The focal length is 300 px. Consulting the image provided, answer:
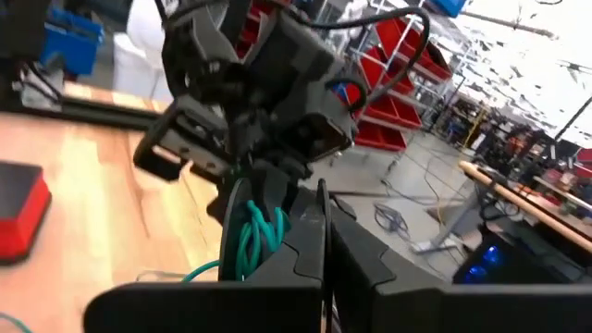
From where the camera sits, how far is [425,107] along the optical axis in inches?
136.13

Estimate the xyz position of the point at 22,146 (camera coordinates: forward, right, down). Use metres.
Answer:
(0.428, -0.398, -0.031)

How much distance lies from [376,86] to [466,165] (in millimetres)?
1149

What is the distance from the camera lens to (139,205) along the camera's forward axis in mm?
432

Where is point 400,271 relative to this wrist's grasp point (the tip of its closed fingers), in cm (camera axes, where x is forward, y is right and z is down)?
(-4.7, 1.1, 0.3)

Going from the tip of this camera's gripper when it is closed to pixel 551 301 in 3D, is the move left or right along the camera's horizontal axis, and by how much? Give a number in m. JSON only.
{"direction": "right", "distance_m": 0.020}

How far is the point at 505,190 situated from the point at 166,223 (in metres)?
2.035

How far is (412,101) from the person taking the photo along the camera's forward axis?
3315mm

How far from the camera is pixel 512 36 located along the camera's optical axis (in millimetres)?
4372

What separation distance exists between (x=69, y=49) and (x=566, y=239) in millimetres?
2998

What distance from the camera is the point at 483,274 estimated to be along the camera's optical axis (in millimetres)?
2024

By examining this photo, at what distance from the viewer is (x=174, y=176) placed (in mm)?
210

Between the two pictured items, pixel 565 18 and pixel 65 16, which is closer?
pixel 65 16

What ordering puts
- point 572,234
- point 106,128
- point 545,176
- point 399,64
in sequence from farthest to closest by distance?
point 399,64, point 545,176, point 572,234, point 106,128

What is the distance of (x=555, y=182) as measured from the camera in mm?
1789

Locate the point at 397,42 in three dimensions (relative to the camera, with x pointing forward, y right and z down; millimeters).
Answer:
(2708, 910, -1150)

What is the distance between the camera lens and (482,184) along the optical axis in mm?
1951

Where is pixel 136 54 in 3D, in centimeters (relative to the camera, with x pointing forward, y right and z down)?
(160.4, -87.1, -61.8)

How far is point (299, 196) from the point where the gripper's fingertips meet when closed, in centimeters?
12.1

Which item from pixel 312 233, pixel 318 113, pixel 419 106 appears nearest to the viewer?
pixel 312 233

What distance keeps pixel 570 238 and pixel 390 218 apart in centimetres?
120.5

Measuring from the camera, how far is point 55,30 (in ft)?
5.015

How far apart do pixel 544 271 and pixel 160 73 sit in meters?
2.528

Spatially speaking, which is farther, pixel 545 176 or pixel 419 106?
pixel 419 106

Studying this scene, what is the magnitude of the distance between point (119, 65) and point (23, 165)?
159.4cm

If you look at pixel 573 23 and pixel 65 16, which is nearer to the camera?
pixel 65 16

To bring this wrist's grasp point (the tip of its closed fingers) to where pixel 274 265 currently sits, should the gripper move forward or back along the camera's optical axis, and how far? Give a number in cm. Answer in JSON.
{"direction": "back", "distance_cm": 4.5}
